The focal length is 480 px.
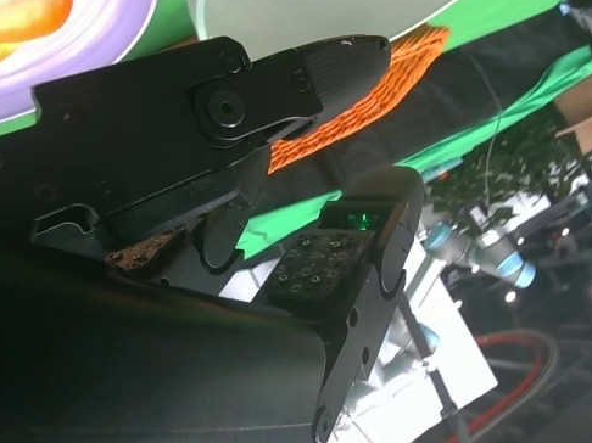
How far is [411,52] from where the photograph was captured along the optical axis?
1.156ft

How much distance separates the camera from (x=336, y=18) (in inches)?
10.99

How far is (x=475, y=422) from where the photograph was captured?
379.8 cm

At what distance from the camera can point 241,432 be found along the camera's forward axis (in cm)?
6.9

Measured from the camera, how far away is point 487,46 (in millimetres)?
1026

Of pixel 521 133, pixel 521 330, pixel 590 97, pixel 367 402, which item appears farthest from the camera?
pixel 521 330

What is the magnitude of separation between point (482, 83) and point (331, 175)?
1.347ft

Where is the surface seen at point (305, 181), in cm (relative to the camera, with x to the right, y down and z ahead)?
(1.9, -8.0, 94.8)

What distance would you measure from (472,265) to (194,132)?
57.40 inches

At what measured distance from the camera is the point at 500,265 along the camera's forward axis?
1.21m

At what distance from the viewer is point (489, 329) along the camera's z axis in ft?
16.63

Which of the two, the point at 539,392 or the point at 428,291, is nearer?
the point at 428,291

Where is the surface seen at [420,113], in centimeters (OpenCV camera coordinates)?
(26.6, -23.0, 98.6)

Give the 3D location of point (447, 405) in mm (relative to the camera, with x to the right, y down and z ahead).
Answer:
(319, 389, 981)

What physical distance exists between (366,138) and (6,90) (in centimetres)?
74.0

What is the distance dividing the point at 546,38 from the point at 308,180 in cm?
65.5

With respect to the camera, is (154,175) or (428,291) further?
(428,291)

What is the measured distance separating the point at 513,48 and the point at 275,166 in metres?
0.82

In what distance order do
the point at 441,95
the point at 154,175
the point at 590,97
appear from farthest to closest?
the point at 590,97
the point at 441,95
the point at 154,175

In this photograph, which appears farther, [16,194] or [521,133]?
[521,133]

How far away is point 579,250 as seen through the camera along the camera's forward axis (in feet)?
16.52

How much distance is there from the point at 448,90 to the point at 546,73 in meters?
0.25

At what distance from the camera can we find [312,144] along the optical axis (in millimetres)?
505
